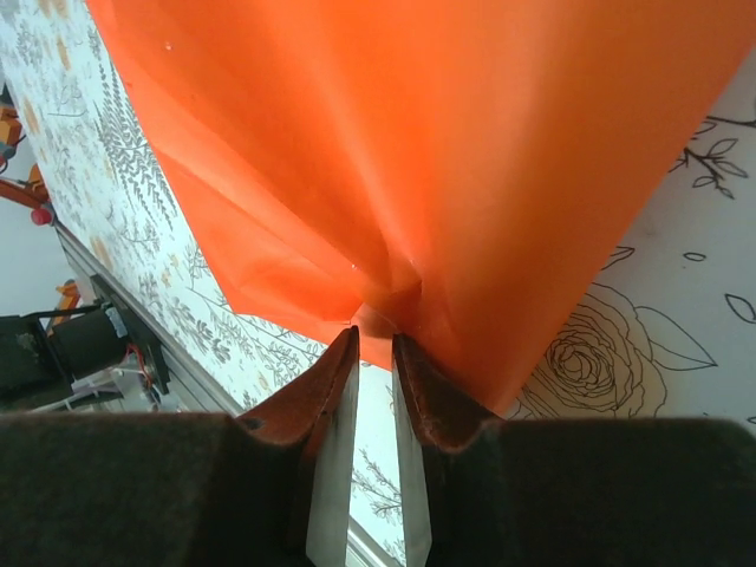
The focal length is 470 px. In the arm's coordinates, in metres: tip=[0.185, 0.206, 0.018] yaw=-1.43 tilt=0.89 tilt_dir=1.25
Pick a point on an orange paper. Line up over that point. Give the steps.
Orange paper: at (423, 168)
Going straight down, the gripper lands at: (378, 339)
Gap right in the picture ≈ 0.015 m
Gap up in the picture ≈ 0.058 m
Picture right, in the arm's axes = (cos(yaw), sin(yaw)) = (cos(-1.43), sin(-1.43)) = (0.140, -0.990)
Picture up, in the arm's axes = (-sin(yaw), cos(yaw)) = (0.990, 0.140)
Move = gap right · picture right + gap up · picture up = 0.015 · (0.140, -0.990) + 0.058 · (0.990, 0.140) = (0.060, -0.007) m
New position = tip + move = (0.185, 0.206) + (0.060, -0.007) = (0.245, 0.199) m
Distance to move = √(0.060² + (-0.007)²) = 0.060 m
Lined up already (within 0.02 m)? 0.060 ≥ 0.02, so no
